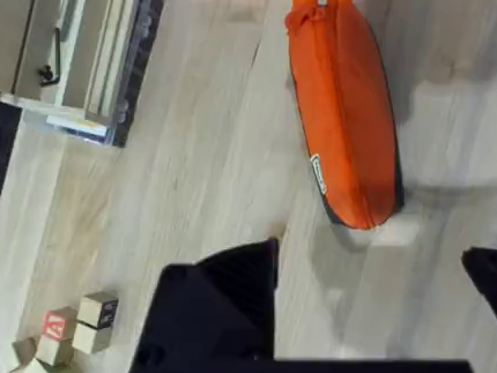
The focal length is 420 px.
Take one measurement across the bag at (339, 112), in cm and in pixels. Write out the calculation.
True size ≈ 8.4 cm
Edge pixels: (301, 120), (390, 103)
Size in the image = sqrt((390 - 301)^2 + (120 - 103)^2) = 91 px
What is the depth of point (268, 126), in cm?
47.0
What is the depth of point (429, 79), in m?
0.42
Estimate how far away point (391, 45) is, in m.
0.43
